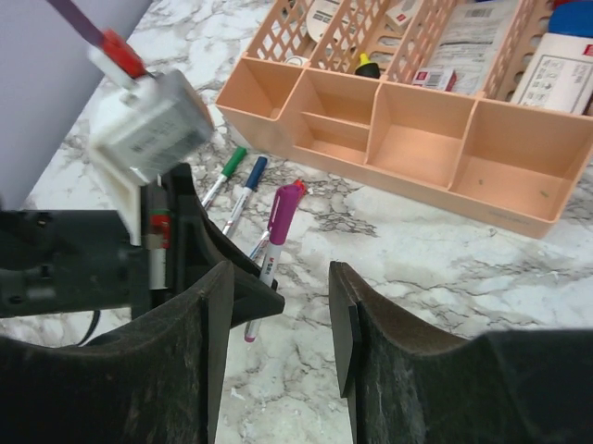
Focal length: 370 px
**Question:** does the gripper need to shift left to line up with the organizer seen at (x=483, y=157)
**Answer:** No

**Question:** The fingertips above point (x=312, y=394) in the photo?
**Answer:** Yes

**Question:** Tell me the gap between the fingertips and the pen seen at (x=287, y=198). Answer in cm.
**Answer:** Approx. 8.2 cm

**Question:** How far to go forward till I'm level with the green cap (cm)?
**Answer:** Approx. 27.1 cm

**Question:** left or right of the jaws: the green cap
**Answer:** Left

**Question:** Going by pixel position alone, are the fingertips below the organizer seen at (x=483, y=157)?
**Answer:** Yes

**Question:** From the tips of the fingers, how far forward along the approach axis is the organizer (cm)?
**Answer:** Approx. 18.5 cm

